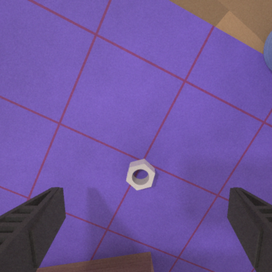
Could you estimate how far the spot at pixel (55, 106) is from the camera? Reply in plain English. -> Roughly 15 centimeters from the viewpoint.
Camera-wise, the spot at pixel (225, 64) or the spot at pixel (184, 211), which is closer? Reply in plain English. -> The spot at pixel (225, 64), by the look of it.
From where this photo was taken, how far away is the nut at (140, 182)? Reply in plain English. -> Somewhere near 16 centimeters.
